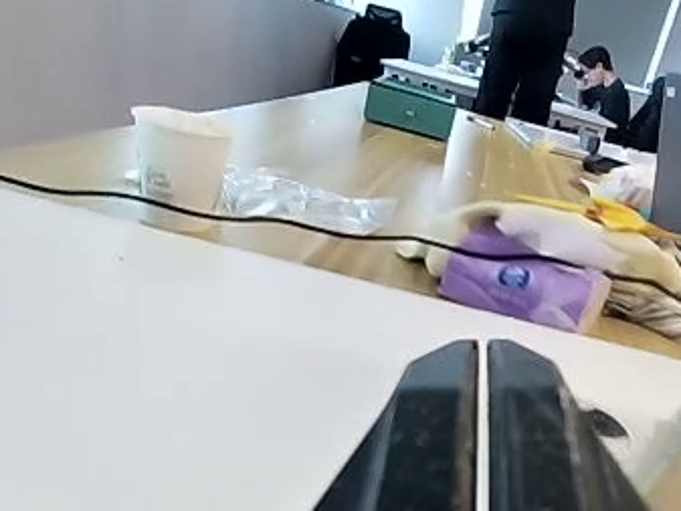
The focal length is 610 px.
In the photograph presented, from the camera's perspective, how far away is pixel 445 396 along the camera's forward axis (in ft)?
0.246

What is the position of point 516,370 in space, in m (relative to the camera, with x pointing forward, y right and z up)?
(0.077, 0.023, -0.015)

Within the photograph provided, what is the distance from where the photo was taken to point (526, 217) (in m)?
0.502

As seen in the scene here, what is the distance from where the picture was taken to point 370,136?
3.542 ft

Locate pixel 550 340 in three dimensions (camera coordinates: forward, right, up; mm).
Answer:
(400, 144, -58)

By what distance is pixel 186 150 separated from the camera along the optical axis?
1.792ft

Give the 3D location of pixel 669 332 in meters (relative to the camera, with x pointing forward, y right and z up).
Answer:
(0.497, 0.291, -0.067)

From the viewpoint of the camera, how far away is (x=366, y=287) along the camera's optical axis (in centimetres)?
43.0

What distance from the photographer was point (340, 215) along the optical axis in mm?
622

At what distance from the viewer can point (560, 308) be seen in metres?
0.462

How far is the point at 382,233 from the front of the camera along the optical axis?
23.98 inches

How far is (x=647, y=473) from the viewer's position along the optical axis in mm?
237
